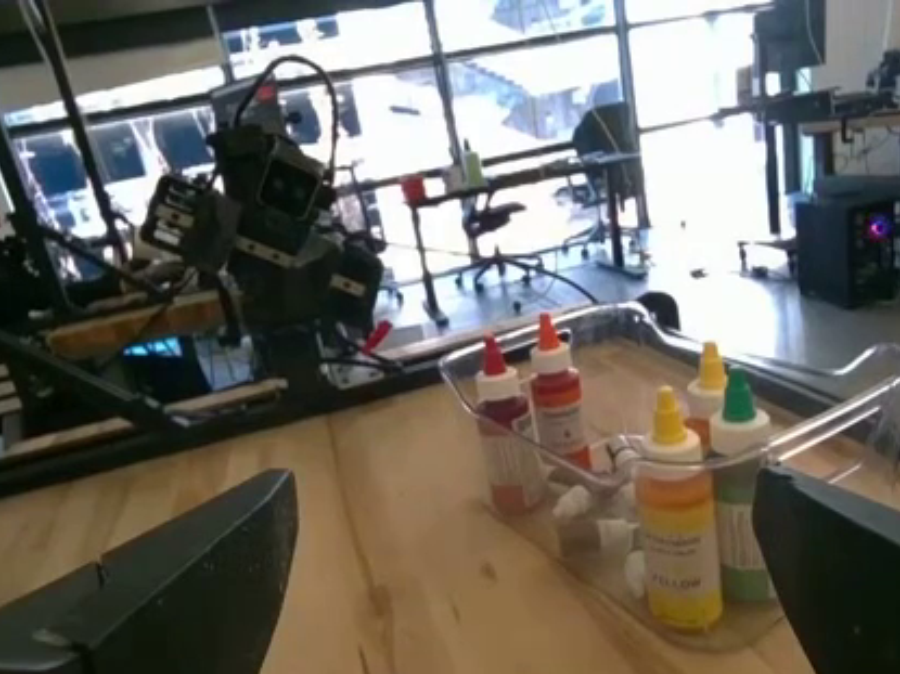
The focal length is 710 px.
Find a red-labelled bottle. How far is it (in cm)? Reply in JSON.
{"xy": [510, 456], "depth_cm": 47.8}
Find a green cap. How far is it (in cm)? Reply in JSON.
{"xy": [742, 410], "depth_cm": 33.4}
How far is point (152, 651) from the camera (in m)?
0.066
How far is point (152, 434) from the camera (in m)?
0.725
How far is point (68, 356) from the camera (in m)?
1.605
